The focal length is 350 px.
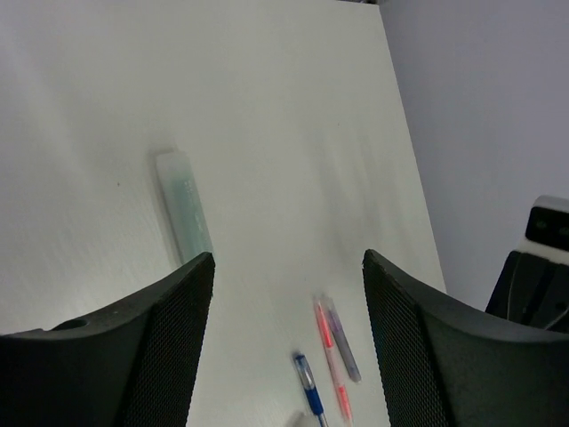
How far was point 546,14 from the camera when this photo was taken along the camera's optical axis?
0.541 meters

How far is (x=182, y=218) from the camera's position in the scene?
23.8 centimetres

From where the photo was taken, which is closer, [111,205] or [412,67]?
[111,205]

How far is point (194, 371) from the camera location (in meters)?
0.121

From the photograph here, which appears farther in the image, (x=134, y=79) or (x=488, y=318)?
(x=134, y=79)

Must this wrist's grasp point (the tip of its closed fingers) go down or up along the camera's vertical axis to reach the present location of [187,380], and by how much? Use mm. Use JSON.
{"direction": "down", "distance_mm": 35}

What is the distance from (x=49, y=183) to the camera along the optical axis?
17.7cm

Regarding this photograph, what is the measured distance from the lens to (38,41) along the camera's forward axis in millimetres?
179

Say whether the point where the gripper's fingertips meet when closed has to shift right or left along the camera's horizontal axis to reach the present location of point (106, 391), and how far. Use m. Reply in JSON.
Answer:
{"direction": "left", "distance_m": 0.033}

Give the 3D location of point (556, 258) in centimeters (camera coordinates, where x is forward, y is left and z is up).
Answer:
(30.7, -23.8, -3.8)

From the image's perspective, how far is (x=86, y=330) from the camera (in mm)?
71

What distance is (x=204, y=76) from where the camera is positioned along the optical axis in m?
0.266

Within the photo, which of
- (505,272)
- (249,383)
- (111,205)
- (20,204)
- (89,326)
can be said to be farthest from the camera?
(505,272)

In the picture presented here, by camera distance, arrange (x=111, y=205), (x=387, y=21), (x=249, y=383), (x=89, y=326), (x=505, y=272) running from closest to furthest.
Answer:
(x=89, y=326) < (x=111, y=205) < (x=249, y=383) < (x=505, y=272) < (x=387, y=21)

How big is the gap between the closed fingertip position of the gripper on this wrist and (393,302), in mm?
57

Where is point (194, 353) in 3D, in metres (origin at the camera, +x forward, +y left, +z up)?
(0.120, 0.033, -0.048)

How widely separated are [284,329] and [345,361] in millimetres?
118

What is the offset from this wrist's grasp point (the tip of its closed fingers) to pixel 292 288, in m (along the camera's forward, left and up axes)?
(0.178, -0.005, -0.050)

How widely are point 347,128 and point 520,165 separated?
41.0 centimetres

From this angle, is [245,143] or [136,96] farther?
[245,143]

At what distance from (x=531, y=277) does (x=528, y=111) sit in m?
0.437

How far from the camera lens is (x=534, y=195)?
65.2 cm

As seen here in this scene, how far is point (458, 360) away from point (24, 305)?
0.616 ft

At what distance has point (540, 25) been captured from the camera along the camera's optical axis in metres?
0.549

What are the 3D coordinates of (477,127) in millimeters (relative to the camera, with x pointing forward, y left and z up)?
(657, -358, 166)

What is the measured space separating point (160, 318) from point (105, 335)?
2.5cm

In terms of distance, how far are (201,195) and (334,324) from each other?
21.1 cm
